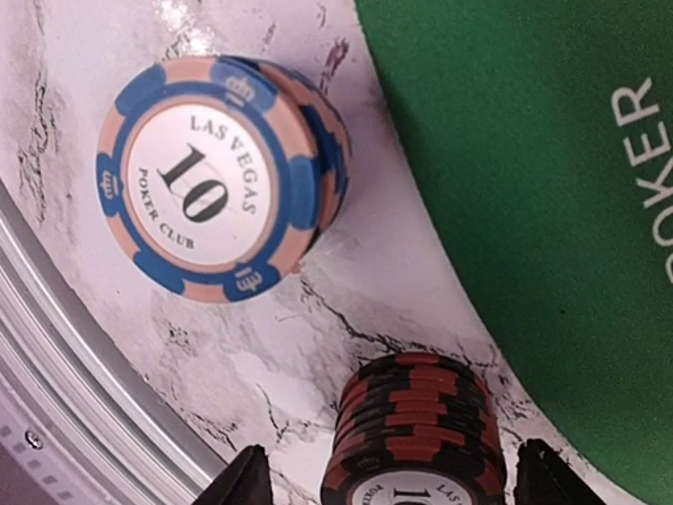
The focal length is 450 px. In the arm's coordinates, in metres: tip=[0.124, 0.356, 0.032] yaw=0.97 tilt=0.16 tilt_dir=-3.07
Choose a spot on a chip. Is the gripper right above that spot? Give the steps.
Chip: pixel (209, 178)
Where the gripper would land: (395, 469)
Offset right in the image ~ -0.027 m
Offset up in the image ~ 0.068 m
Image right, in the arm's axes = (cos(yaw), sin(yaw)) = (cos(0.97), sin(0.97)) = (0.565, 0.825)
Image up, in the arm's axes = (-sin(yaw), cos(yaw)) = (-0.825, 0.565)
Move = offset right * image right + offset up * image up = -0.027 * (0.565, 0.825) + 0.068 * (-0.825, 0.565) = (-0.071, 0.016) m
Target = tip + move = (0.124, 0.356) + (-0.071, 0.016) = (0.053, 0.372) m
Distance to move = sqrt((-0.071)**2 + 0.016**2) = 0.073 m
Lined up (within 0.02 m)? 0.073 >= 0.02, so no
